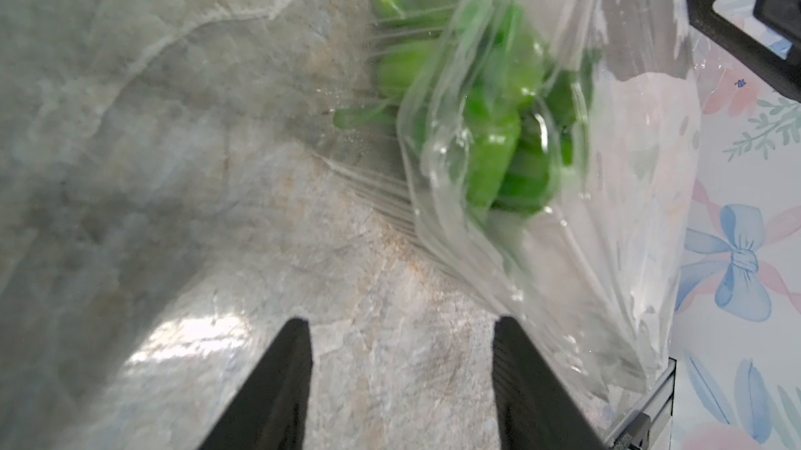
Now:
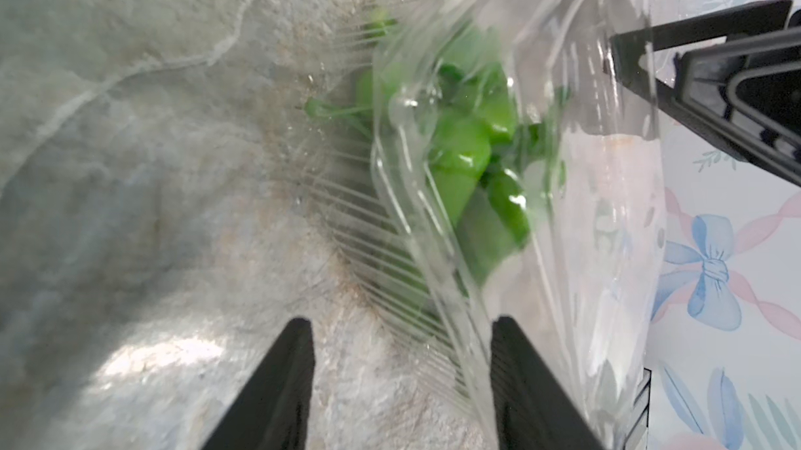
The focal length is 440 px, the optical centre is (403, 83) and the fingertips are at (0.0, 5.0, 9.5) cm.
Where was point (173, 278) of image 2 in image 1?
[239, 213]
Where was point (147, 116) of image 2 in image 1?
[218, 62]
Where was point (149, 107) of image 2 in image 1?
[220, 54]
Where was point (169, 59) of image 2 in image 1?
[236, 11]
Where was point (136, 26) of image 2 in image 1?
out of view
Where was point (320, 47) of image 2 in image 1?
[367, 9]
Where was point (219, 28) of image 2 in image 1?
out of view
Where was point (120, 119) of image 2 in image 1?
[196, 62]
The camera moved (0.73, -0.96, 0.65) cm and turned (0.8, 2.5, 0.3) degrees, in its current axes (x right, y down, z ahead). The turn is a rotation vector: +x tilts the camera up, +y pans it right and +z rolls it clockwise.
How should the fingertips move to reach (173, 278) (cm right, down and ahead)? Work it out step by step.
Same point in image 1: (239, 213)
Lens distortion: small
With the camera's turn undone = (239, 213) rotated by (-0.8, -2.5, -0.3) degrees = (217, 223)
Parallax in y = 223 − 278 = -55 px
Pixels from centre = 223 − 83 = 140 px
Depth = (focal length × move down − pixels from centre × move ahead) / parallax = (440 × (-0.96) − 140 × 0.65) / (-55) = (-422.4 − 91) / (-55) = -513.4 / (-55) = 9.3 cm
Right of the camera ≈ -4.9 cm
Down from the camera ≈ 3.8 cm
Offset = (right, down, depth) − fingertips = (-4.9, 3.8, 9.3) − (0.0, 5.0, 9.5) = (-4.9, -1.2, -0.2) cm
Would closing now pinch that exact spot? maybe
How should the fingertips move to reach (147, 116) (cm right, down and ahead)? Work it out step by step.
Same point in image 1: (218, 62)
Lens distortion: small
With the camera's turn undone = (218, 62) rotated by (-0.8, -2.5, -0.3) degrees = (195, 69)
Parallax in x = 195 − 147 = 48 px
Pixels from centre = 195 − 403 = -208 px
Depth = (focal length × move right − pixels from centre × move ahead) / parallax = (440 × 0.73 − (-208) × 0.65) / 48 = (321.2 − (-135.2)) / 48 = 456.4 / 48 = 9.5 cm
Right of the camera = (x − centre x) × depth / focal length = (147 − 403) × 9.5 / 440 = -5.5 cm
Down from the camera = (y − centre y) × depth / focal length = (116 − 83) × 9.5 / 440 = 0.7 cm
Offset = (right, down, depth) − fingertips = (-5.5, 0.7, 9.5) − (0.0, 5.0, 9.5) = (-5.5, -4.3, 0.0) cm
Would closing now pinch that exact spot? no
